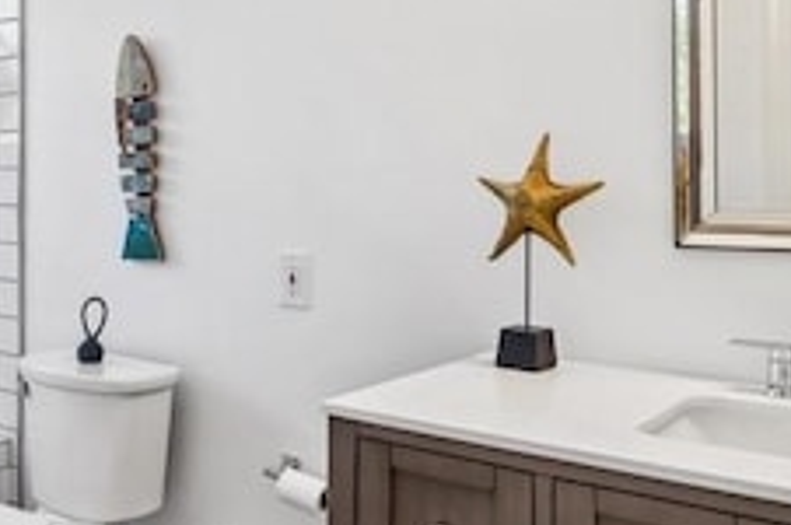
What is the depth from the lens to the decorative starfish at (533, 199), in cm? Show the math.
Opposite edges: (549, 133), (549, 247)
Real span parallel to the image plane ≈ 19.2 cm
Span in the image = 247 - 133 = 114 px
Focal length ≈ 1070 px
Distance from the camera = focal length * real span / span in the image = 1070 * 19.2 / 114 = 180.2 cm
